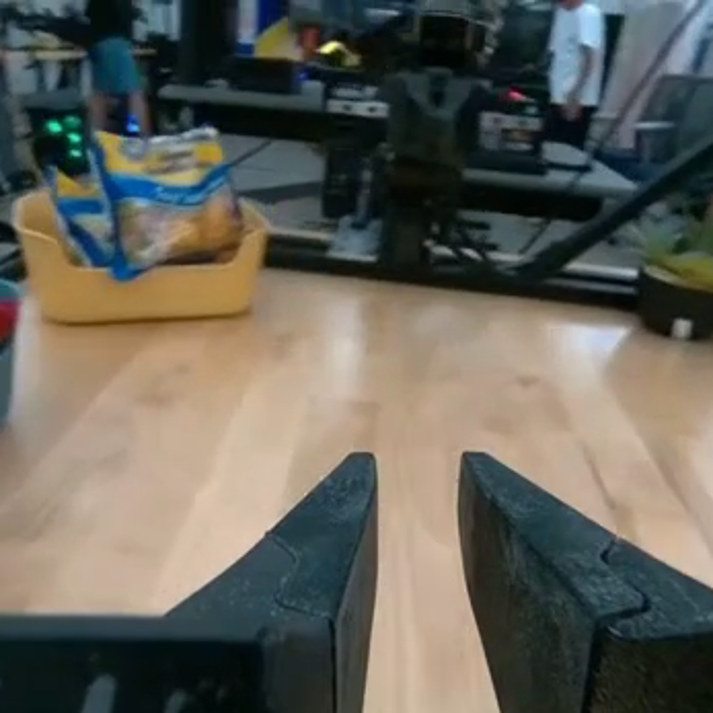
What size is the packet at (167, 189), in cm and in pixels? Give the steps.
Real size ≈ 9.9 cm
Opposite edges: (107, 206), (228, 173)
Size in pixels = √((228 − 107)² + (206 − 173)²) = 125 px
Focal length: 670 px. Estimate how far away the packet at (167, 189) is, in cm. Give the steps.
Depth = focal length × real size ÷ size in pixels = 670 × 9.9 ÷ 125 = 53.1 cm
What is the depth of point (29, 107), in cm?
433.7
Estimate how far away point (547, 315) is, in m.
0.684
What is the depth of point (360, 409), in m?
0.465
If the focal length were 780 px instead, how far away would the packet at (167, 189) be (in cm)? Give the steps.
Depth = focal length × real size ÷ size in pixels = 780 × 9.9 ÷ 125 = 61.8 cm
